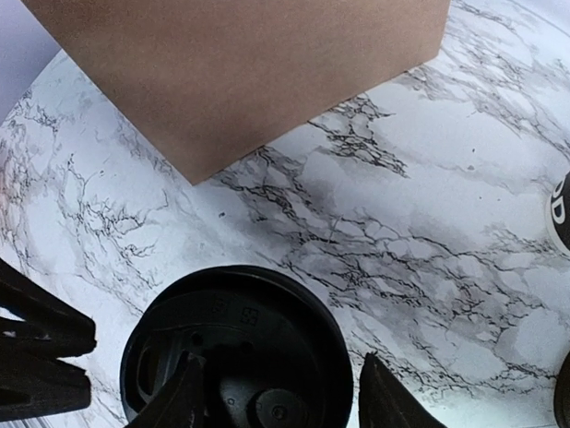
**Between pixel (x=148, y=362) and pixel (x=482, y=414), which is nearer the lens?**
pixel (x=148, y=362)

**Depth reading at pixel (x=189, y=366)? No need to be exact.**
84 mm

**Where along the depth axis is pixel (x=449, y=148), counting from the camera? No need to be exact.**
229 mm

